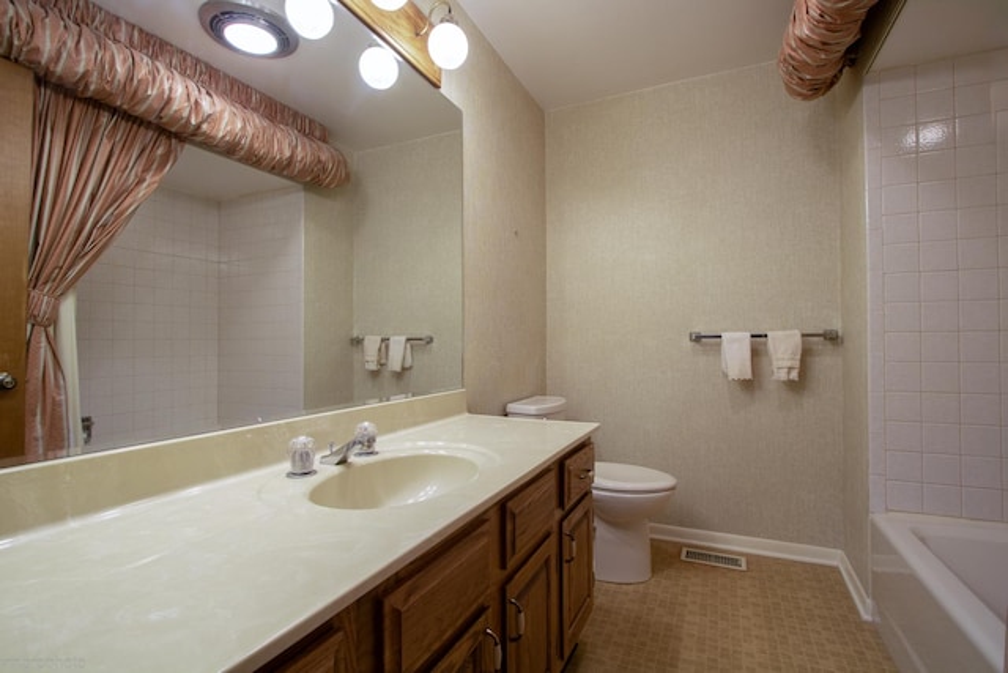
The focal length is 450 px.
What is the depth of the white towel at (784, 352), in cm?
204.9
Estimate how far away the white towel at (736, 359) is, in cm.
214.3
